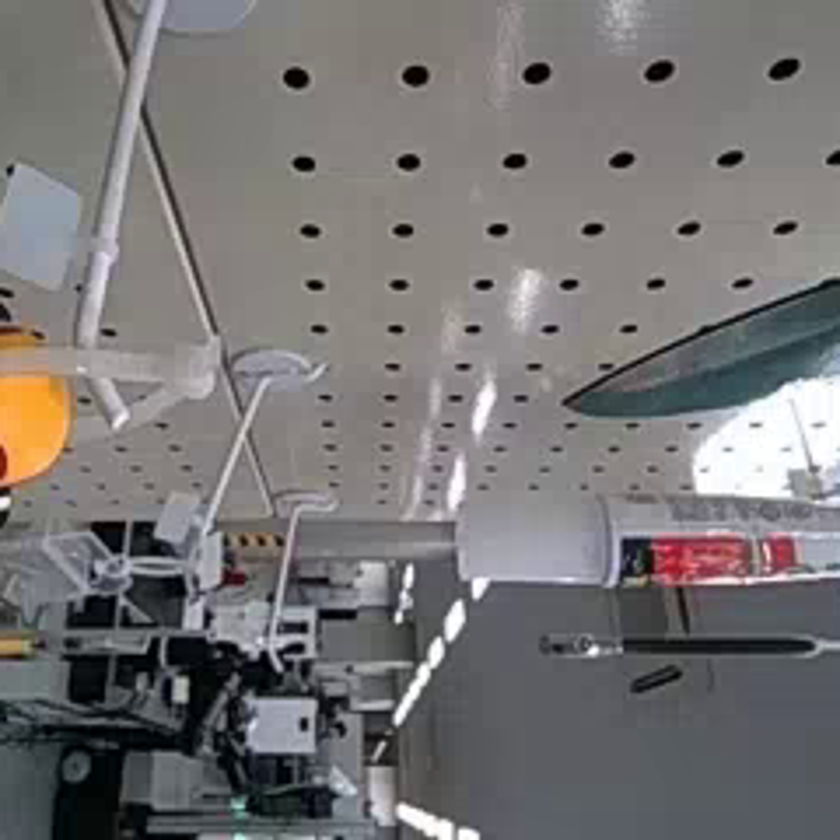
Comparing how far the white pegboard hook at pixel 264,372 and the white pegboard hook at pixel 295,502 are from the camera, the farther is the white pegboard hook at pixel 295,502.
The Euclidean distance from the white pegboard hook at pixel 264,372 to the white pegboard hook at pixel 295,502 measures 175 millimetres.
